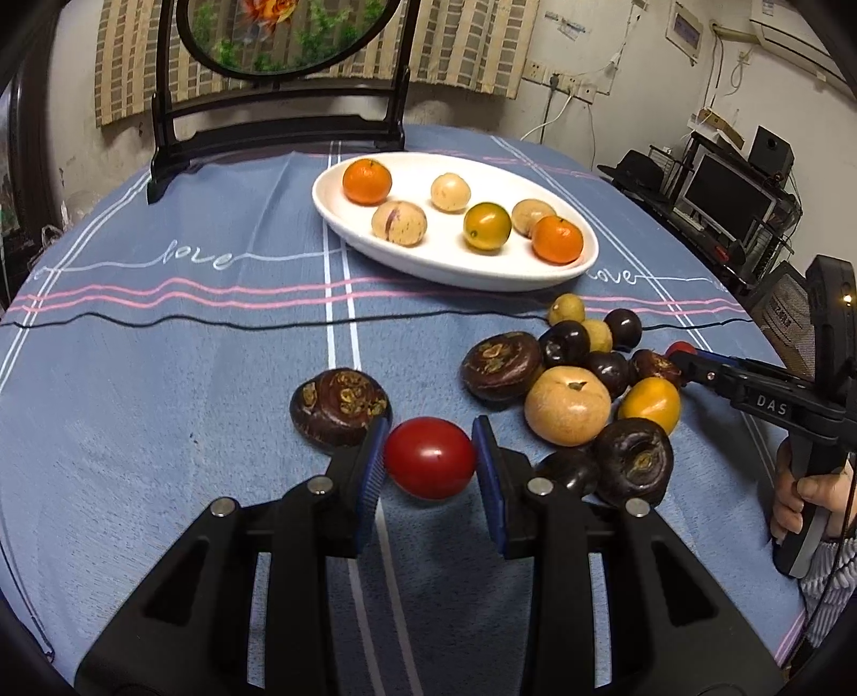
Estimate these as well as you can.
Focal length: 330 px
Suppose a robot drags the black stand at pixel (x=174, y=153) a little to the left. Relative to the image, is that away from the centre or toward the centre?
away from the centre
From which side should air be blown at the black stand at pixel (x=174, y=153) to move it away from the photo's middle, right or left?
right
